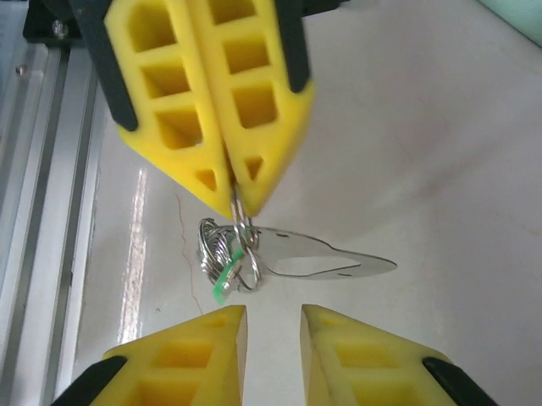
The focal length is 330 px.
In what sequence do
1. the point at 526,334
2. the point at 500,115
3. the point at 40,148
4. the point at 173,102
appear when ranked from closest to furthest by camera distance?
the point at 173,102 → the point at 526,334 → the point at 40,148 → the point at 500,115

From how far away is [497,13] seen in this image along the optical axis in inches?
12.94

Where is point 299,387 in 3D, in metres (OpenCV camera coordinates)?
(0.020, 0.125, 0.223)

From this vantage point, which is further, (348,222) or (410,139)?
(410,139)

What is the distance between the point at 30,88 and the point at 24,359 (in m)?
0.22

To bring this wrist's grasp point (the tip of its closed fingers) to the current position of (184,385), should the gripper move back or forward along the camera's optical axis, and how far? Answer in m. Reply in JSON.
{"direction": "back", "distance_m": 0.035}

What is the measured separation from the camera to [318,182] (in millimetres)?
271

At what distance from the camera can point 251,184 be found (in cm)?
8.6

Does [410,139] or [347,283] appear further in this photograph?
[410,139]

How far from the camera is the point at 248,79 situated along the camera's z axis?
8.0 cm

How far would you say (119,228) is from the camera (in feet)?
0.83

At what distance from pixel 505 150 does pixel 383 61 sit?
0.13 metres

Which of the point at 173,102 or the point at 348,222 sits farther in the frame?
the point at 348,222

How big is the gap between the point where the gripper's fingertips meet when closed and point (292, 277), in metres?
0.15

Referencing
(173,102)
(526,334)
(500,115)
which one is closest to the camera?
(173,102)

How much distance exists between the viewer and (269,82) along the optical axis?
0.265 feet

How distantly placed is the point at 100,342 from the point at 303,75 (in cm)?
23.1

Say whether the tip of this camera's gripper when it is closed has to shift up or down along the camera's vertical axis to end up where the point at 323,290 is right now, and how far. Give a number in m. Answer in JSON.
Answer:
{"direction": "down", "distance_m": 0.031}

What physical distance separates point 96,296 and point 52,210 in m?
0.08

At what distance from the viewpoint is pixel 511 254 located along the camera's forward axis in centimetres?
25.7

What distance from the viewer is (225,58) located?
8.0cm

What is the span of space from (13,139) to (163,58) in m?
0.27

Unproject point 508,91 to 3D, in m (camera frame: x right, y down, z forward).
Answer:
(0.222, -0.103, 0.305)

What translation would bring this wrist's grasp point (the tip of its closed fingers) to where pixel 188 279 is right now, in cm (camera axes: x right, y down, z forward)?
(-6.0, 2.2, 14.9)

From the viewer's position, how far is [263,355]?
0.749ft

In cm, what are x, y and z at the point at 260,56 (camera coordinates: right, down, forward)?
(-0.2, -3.7, 8.3)

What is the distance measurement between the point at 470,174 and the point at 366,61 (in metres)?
0.14
